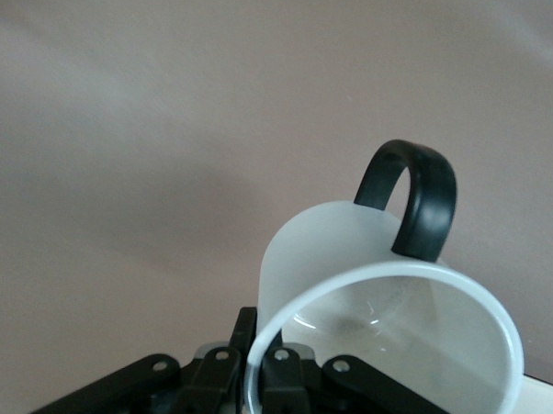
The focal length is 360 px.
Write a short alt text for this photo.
A robot gripper holds a white mug with a black handle against a plain, pale background.
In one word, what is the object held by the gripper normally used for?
Drinking
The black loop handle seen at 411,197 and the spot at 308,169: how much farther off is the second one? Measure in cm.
25.7 cm
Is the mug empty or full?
It looks empty
